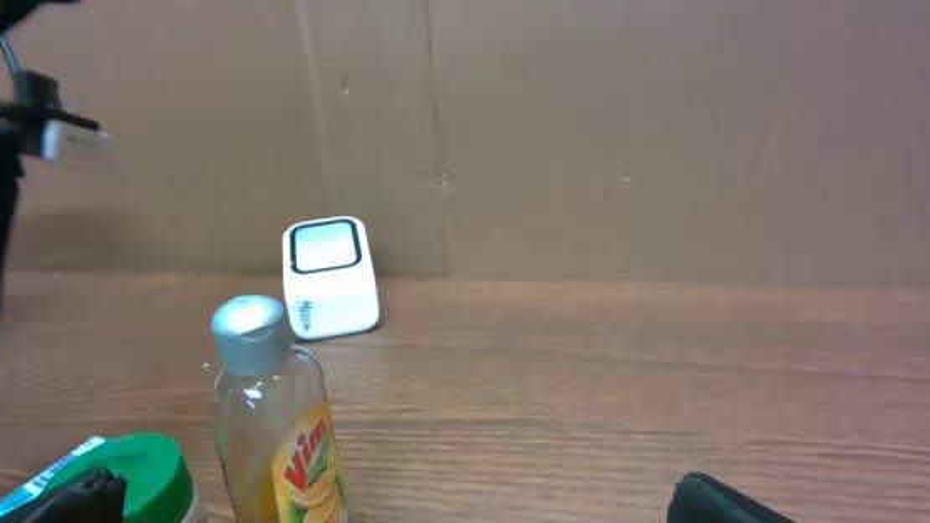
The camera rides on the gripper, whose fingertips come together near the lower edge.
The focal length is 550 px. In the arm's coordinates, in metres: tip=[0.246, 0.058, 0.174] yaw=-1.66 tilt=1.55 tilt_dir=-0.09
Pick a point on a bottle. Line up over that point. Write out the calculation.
Bottle: at (282, 453)
Going straight down, the gripper lands: below the picture
Error right in the picture ≈ -0.067 m
Error up in the picture ≈ 0.117 m
Picture right, in the arm's axes = (cos(yaw), sin(yaw)) = (cos(-1.66), sin(-1.66)) = (-0.089, -0.996)
Picture up, in the arm's axes = (-sin(yaw), cos(yaw)) = (0.996, -0.089)
Move = error right × picture right + error up × picture up = -0.067 × (-0.089, -0.996) + 0.117 × (0.996, -0.089) = (0.122, 0.056) m
New position = tip + move = (0.246, 0.058) + (0.122, 0.056) = (0.368, 0.114) m
Length of the move = √(0.122² + 0.056²) = 0.134 m
Lined up to begin with (within 0.02 m)? 0.134 ≥ 0.02, so no
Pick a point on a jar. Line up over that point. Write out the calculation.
Jar: at (148, 520)
Going straight down, the gripper lands: below the picture
Error right in the picture ≈ -0.133 m
Error up in the picture ≈ 0.109 m
Picture right, in the arm's axes = (cos(yaw), sin(yaw)) = (cos(-1.66), sin(-1.66)) = (-0.089, -0.996)
Picture up, in the arm's axes = (-sin(yaw), cos(yaw)) = (0.996, -0.089)
Move = error right × picture right + error up × picture up = -0.133 × (-0.089, -0.996) + 0.109 × (0.996, -0.089) = (0.120, 0.123) m
New position = tip + move = (0.246, 0.058) + (0.120, 0.123) = (0.366, 0.181) m
Length of the move = √(0.120² + 0.123²) = 0.172 m
Lined up to begin with (within 0.02 m)? 0.172 ≥ 0.02, so no
